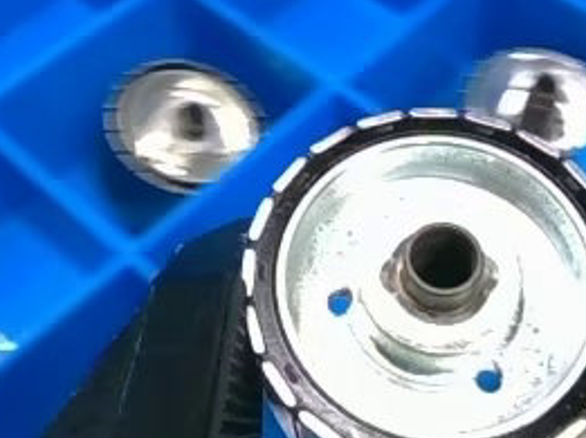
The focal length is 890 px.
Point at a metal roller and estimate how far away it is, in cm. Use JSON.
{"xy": [436, 308], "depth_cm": 8.1}
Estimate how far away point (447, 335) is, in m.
0.08
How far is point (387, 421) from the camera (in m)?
0.08
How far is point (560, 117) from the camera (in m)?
0.20
